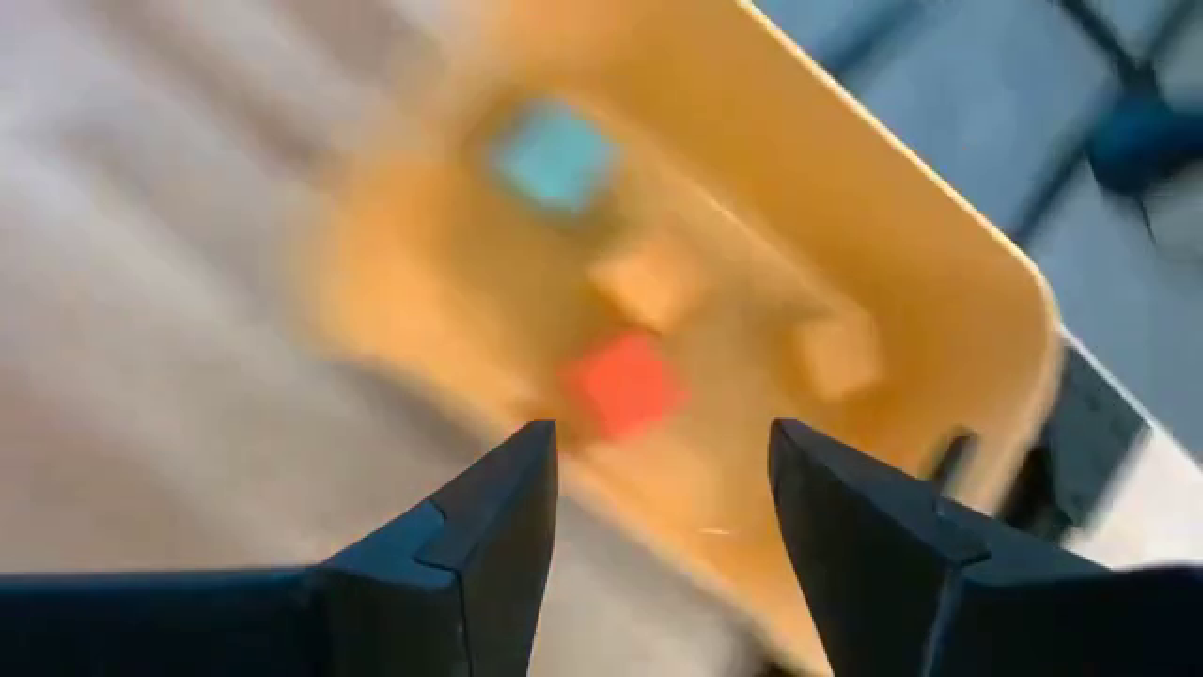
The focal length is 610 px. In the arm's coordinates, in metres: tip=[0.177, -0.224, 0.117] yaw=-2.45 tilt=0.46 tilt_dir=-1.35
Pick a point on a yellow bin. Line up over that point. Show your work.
Yellow bin: at (824, 232)
Going straight down, the gripper lands at: (570, 405)
Offset right in the image ≈ 0.093 m
Offset up in the image ≈ 0.066 m
Image right, in the arm's axes = (cos(yaw), sin(yaw)) = (cos(-2.45), sin(-2.45)) = (-0.770, -0.638)
Image up, in the arm's axes = (-sin(yaw), cos(yaw)) = (0.638, -0.770)
Move = offset right × image right + offset up × image up = 0.093 × (-0.770, -0.638) + 0.066 × (0.638, -0.770) = (-0.030, -0.110) m
Target = tip + move = (0.177, -0.224) + (-0.030, -0.110) = (0.147, -0.334) m
Distance to move = √((-0.030)² + (-0.110)²) = 0.114 m
Lined up before moving (within 0.02 m)? 0.114 ≥ 0.02, so no
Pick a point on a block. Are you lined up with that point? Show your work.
Block: at (553, 158)
Going straight down, the gripper lands at: (570, 405)
Offset right in the image ≈ -0.008 m
Offset up in the image ≈ 0.091 m
Image right, in the arm's axes = (cos(yaw), sin(yaw)) = (cos(-2.45), sin(-2.45)) = (-0.770, -0.638)
Image up, in the arm's axes = (-sin(yaw), cos(yaw)) = (0.638, -0.770)
Move = offset right × image right + offset up × image up = -0.008 × (-0.770, -0.638) + 0.091 × (0.638, -0.770) = (0.064, -0.065) m
Target = tip + move = (0.177, -0.224) + (0.064, -0.065) = (0.241, -0.289) m
Distance to move = √(0.064² + (-0.065)²) = 0.091 m
Lined up (within 0.02 m)? 0.091 ≥ 0.02, so no
